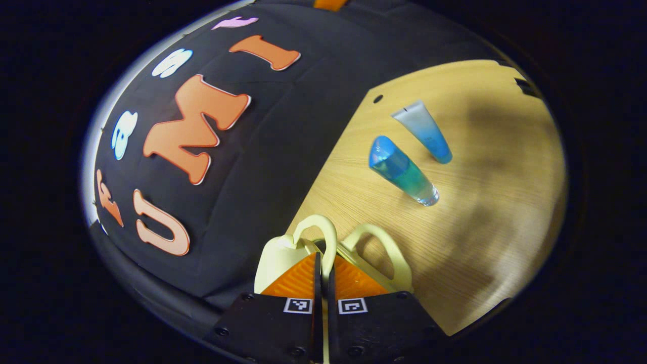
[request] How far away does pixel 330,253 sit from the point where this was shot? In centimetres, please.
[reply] Estimated at 11.3 centimetres.
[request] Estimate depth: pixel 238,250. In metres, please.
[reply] It's 0.581 metres away.
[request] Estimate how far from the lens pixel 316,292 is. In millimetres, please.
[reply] The depth is 77 millimetres.
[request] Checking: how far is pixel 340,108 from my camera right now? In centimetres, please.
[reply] Approximately 62.4 centimetres.
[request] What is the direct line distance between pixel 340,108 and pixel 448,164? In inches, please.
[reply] About 21.5 inches, straight-line.
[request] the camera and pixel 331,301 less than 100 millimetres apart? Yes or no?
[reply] Yes.
